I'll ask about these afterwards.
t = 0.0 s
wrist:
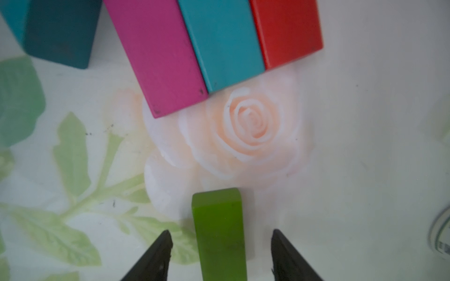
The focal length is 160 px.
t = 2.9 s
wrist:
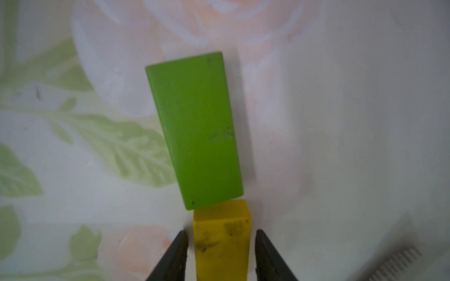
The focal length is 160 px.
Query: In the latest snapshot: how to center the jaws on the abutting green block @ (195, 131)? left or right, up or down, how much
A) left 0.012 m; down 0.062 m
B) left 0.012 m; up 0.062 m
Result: B
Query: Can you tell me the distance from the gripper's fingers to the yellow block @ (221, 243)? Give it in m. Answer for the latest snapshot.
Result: 0.010 m.
